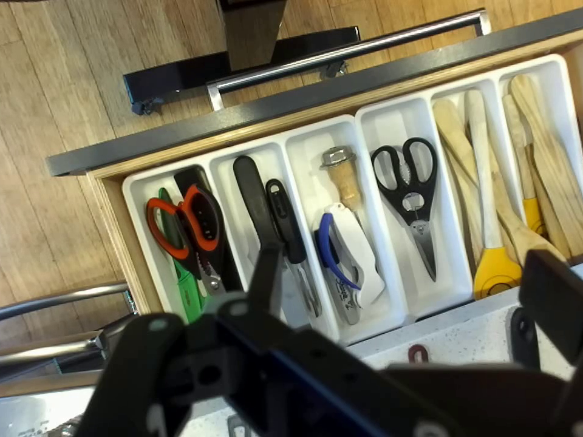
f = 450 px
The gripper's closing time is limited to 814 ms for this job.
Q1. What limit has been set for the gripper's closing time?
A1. 814 ms

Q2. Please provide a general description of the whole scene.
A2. The camera looks down into an open drawer fitted with white compartments that hold scissors, knives, wooden utensils and other small tools. A metal bar handle runs along the front of the drawer, and wooden flooring is visible beyond it. Dark, blurred parts, probably belonging to the gripper, cover the lower part of the view.

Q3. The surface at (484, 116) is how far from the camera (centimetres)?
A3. 56 centimeters

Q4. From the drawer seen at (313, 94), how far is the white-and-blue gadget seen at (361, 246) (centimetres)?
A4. 21 centimeters

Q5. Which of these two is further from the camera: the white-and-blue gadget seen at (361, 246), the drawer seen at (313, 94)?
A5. the white-and-blue gadget

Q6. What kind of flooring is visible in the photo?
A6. The floor appears to be made of wooden planks.

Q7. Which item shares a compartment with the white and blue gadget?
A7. A cork-like item with a metal top

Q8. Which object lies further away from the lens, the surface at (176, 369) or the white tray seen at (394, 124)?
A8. the white tray seen at (394, 124)

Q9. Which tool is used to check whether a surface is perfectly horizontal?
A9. A spirit level

